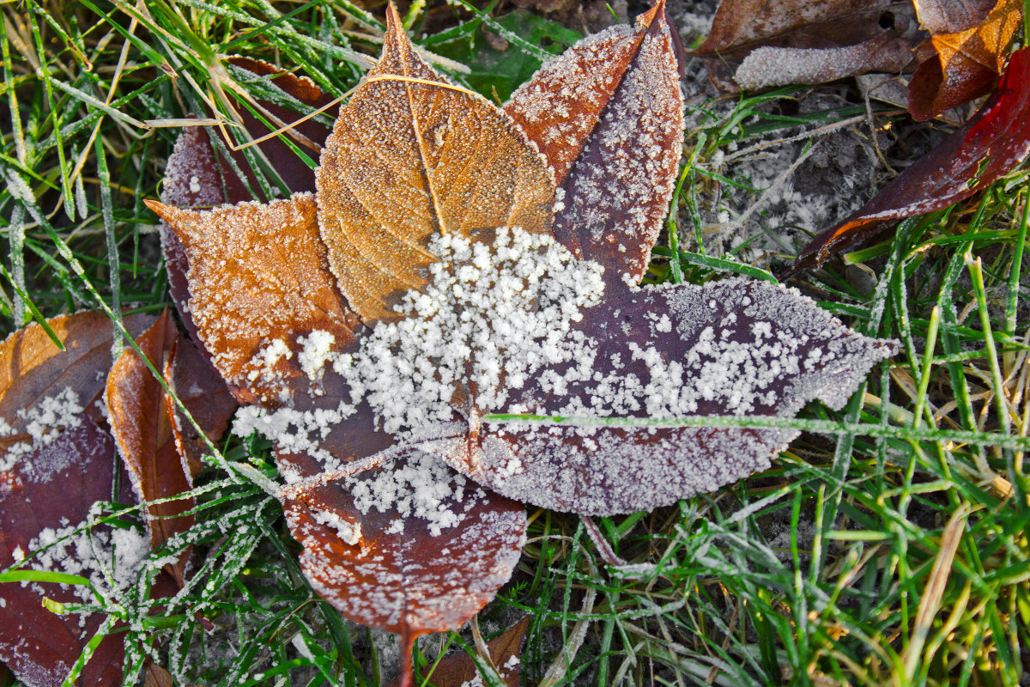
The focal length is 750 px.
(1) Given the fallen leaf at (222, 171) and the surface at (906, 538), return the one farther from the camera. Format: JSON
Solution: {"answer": "fallen leaf at (222, 171)"}
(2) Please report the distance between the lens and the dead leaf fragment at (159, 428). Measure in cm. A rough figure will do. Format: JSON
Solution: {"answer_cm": 13}
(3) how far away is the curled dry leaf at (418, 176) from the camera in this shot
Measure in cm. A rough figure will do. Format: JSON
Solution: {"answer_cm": 11}
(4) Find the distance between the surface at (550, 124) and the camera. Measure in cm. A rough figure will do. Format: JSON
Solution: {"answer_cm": 11}
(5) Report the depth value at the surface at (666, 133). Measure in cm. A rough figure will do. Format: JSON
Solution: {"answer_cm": 11}
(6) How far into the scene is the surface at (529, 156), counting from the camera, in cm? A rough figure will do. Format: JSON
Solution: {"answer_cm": 11}
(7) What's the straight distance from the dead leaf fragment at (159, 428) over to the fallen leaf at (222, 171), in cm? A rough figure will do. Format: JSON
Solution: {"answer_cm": 5}
